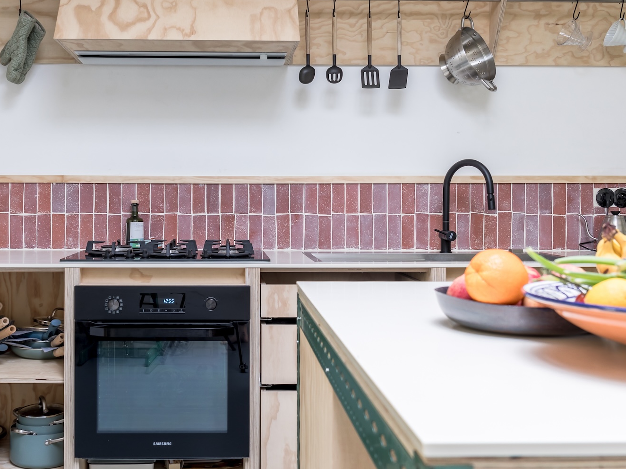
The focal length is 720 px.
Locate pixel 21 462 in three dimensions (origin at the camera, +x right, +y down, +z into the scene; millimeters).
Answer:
(-1033, 807, 2521)

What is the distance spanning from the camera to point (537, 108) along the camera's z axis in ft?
10.5

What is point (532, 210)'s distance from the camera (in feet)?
10.4

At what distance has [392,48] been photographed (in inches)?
122

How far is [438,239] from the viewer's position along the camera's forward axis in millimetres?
3139

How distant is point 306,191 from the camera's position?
3.07 metres

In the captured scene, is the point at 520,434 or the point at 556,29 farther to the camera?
the point at 556,29

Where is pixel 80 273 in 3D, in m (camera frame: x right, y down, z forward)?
(-0.79, 0.13, 2.40)

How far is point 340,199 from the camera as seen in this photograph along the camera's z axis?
10.1 feet

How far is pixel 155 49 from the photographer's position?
2.62 metres

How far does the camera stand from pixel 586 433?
63 cm

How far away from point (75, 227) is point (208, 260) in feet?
2.62

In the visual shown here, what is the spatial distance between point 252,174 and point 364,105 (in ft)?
1.86

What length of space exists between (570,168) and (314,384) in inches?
87.3

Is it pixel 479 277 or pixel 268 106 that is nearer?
pixel 479 277

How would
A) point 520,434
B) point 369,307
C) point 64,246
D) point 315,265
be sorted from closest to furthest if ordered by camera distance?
point 520,434 → point 369,307 → point 315,265 → point 64,246

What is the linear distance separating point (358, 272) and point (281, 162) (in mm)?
746

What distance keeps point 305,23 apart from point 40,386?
1852 millimetres

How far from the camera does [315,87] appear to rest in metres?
3.09

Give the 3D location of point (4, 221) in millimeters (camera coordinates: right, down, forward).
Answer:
(-1293, -53, 2932)

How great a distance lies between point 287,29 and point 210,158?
743mm

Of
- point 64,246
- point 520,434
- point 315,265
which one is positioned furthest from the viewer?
point 64,246

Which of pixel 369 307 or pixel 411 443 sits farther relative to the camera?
pixel 369 307
